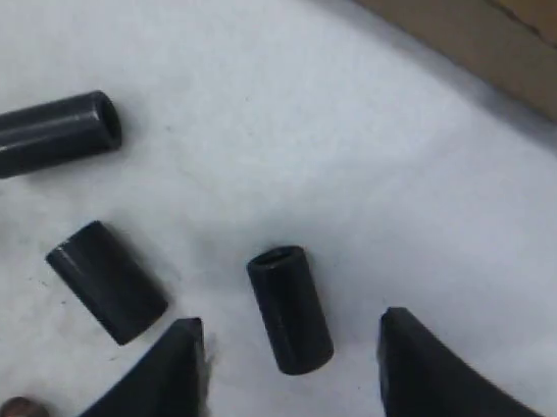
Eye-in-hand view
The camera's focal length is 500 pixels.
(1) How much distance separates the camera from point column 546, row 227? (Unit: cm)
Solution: 15.0 centimeters
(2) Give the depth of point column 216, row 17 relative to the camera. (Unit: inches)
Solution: 5.4 inches
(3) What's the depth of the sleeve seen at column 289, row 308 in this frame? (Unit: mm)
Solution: 142 millimeters
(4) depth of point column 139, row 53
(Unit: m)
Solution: 0.140 meters
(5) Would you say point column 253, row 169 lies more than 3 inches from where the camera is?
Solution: Yes
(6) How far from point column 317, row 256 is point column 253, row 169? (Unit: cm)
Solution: 3.3 centimeters
